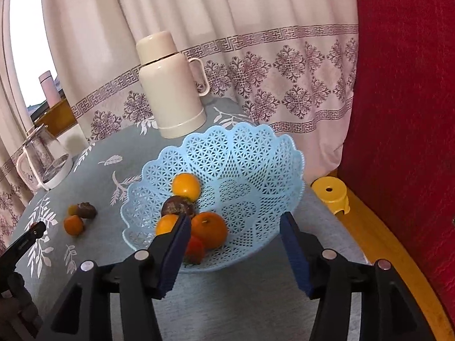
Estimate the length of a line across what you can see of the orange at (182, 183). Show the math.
True size ≈ 3.9 cm
Edges: (172, 180), (200, 191)
Size in pixels = √((200 - 172)² + (191 - 180)²) = 30 px
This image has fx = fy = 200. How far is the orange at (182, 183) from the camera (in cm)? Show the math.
Distance from the camera = focal length × true size / size in pixels = 200 × 3.9 / 30 = 26.0 cm
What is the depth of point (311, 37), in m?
0.630
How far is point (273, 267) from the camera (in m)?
0.158
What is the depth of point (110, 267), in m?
0.065
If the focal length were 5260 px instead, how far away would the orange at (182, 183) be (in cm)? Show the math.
Distance from the camera = focal length × true size / size in pixels = 5260 × 3.9 / 30 = 683.8 cm
